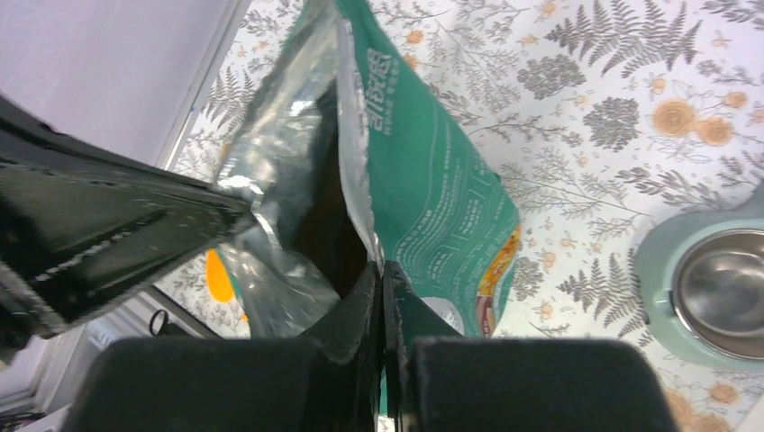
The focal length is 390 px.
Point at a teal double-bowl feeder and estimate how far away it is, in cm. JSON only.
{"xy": [698, 263], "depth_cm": 38.7}
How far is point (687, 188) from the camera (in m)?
0.416
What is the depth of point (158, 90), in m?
0.635
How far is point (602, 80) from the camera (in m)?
0.448
